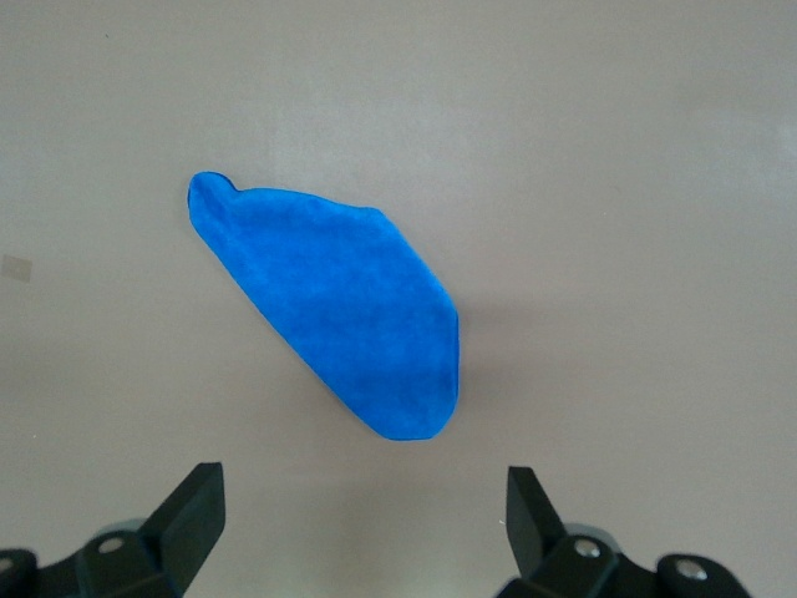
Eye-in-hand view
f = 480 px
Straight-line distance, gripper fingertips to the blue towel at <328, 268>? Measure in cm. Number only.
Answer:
38.0
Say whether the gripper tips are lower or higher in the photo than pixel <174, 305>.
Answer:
lower
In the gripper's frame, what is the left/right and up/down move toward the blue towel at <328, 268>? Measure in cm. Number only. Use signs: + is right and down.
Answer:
(-6.6, -5.3)
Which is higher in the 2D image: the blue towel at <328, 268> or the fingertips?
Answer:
the blue towel at <328, 268>
